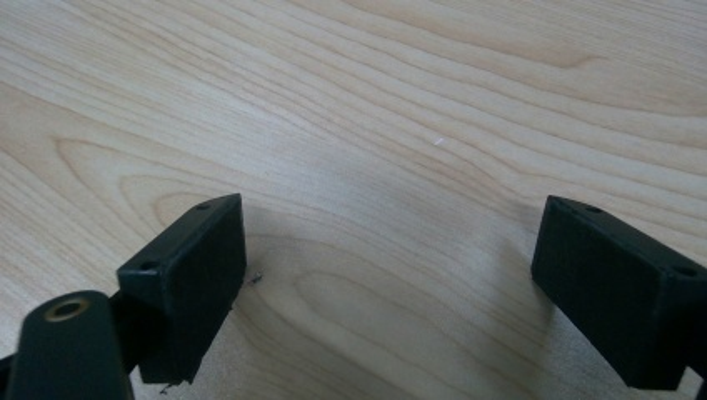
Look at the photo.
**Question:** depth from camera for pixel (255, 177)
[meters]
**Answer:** It's roughly 0.116 m from the lens.

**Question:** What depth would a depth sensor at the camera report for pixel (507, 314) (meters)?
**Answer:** Around 0.096 m.

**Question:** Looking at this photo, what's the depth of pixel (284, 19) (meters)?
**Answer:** 0.152 m from the camera.

